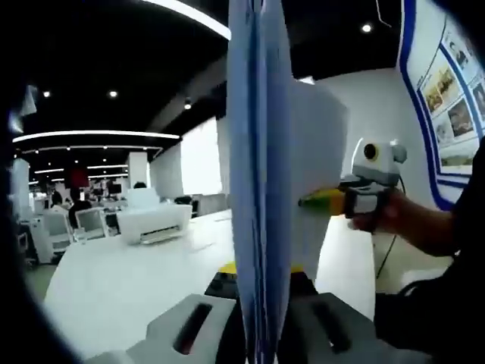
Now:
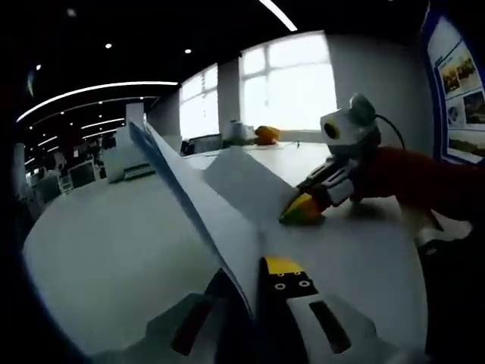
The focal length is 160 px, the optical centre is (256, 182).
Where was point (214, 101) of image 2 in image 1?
[216, 158]
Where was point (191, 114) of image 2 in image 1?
[193, 168]
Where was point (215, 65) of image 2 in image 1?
[214, 119]
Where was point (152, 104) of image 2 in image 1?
[155, 154]
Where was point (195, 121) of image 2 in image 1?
[197, 176]
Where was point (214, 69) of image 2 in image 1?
[212, 123]
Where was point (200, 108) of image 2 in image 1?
[201, 163]
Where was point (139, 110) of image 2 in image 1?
[142, 159]
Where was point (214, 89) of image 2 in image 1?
[215, 144]
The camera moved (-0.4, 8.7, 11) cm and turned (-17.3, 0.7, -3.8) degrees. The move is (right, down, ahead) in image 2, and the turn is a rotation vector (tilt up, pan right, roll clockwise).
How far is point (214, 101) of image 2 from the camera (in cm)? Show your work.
Match in image 1: (216, 158)
Lens distortion: too large to triangulate
Depth by eye ≈ 311.5 cm
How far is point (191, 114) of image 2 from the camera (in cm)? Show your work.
Match in image 1: (193, 168)
Lens distortion: too large to triangulate
Depth by eye ≈ 363.7 cm
